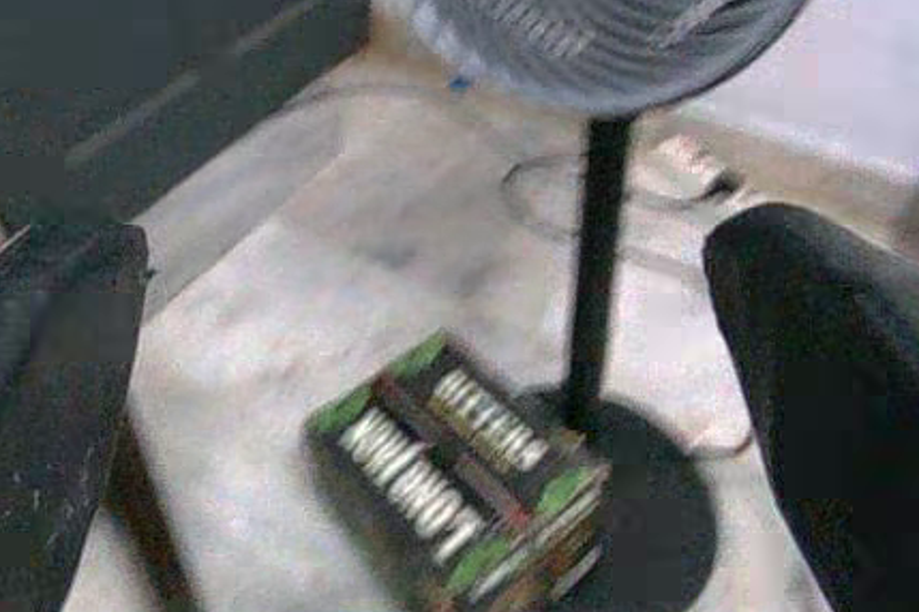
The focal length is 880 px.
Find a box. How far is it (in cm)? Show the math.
Location: (463, 486)
Edges: (399, 358), (553, 603)
Size in pixels = sqrt((553 - 399)^2 + (603 - 358)^2) = 289 px
Physical size: about 25.9 cm
Depth = focal length * physical size / size in pixels = 880 * 25.9 / 289 = 78.9 cm
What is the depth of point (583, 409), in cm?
80.5
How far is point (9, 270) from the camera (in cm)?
7.7
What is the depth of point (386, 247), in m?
1.185
